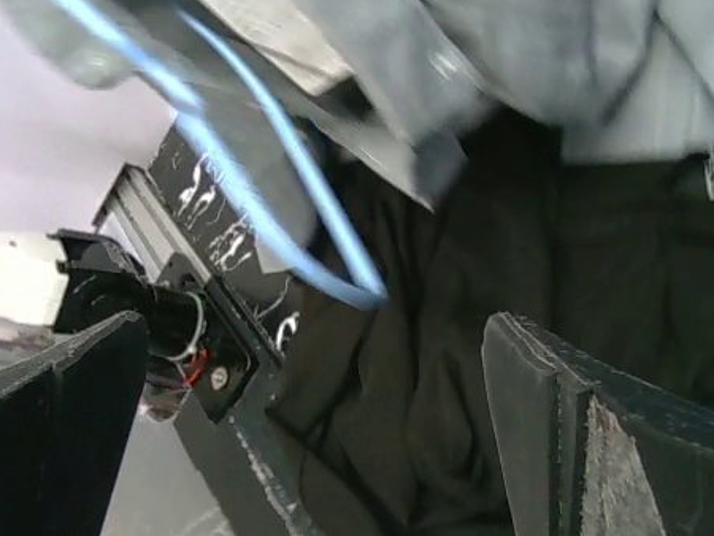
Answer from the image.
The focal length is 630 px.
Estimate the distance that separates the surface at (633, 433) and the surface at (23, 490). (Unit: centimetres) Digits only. 8.4
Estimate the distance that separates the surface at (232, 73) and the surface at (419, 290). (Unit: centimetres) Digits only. 17.1
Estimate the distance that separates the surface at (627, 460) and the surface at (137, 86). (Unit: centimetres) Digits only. 77.3
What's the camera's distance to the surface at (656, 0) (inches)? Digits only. 12.8
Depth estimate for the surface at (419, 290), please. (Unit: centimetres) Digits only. 39.0
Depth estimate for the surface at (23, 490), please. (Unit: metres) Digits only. 0.088
